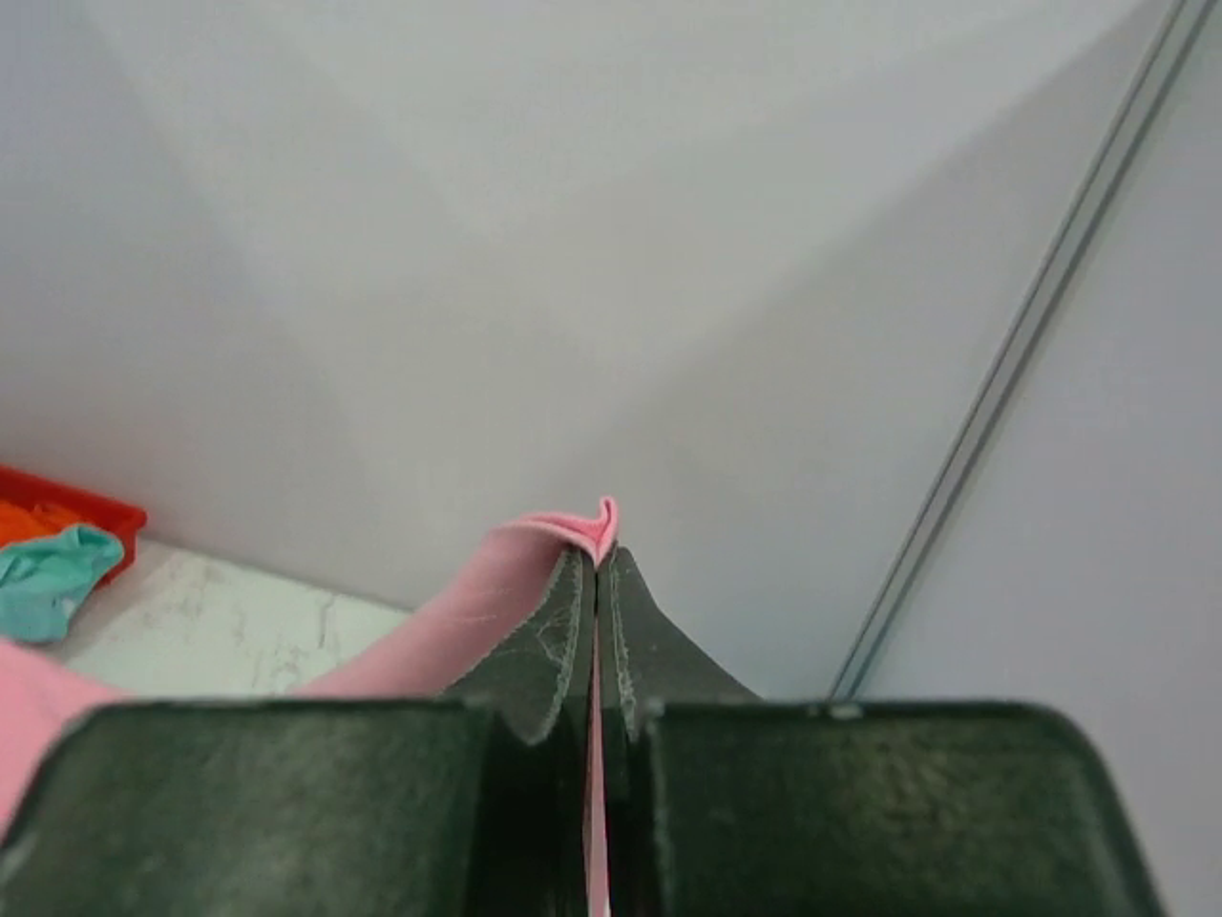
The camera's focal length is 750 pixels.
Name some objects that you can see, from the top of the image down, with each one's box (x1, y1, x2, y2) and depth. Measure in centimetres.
1. red bin: [0, 464, 147, 586], 94.5 cm
2. teal cloth: [0, 525, 124, 642], 79.9 cm

